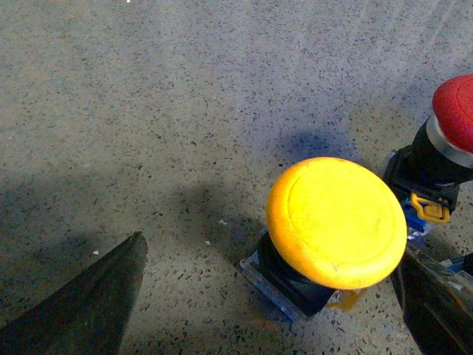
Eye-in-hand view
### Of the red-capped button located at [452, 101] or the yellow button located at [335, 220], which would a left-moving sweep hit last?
the yellow button

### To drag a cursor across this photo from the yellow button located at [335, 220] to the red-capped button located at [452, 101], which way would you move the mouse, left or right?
right

